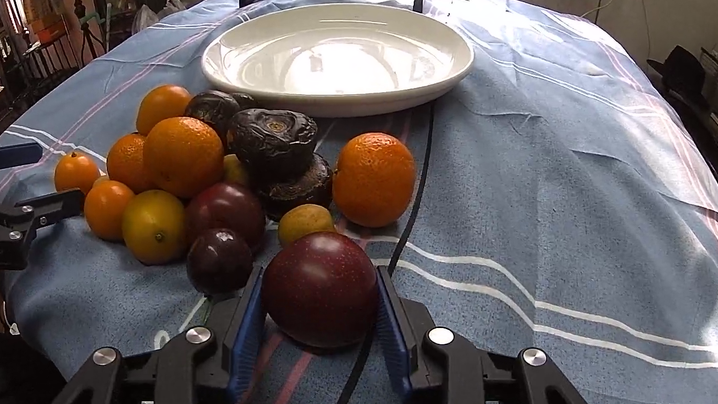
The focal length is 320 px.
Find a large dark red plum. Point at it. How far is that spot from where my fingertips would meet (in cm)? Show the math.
Where the fingertips would meet: pixel (323, 282), depth ~ 12.9 cm
Large dark red plum: pixel (319, 293), depth ~ 10.2 cm
Forward = object depth - fingertip depth = 10.2 - 12.9 = -2.7 cm
Right of the fingertips ~ -0.2 cm
Down from the fingertips ~ -0.4 cm
Distance = sqrt(forward**2 + right**2 + down**2) = sqrt((-2.7)**2 + (-0.2)**2 + (-0.4)**2) = 2.7 cm
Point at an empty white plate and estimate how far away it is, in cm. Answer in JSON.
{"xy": [338, 62], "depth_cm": 29.8}
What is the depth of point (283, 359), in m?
0.110
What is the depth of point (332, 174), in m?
0.170
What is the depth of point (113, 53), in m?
0.419
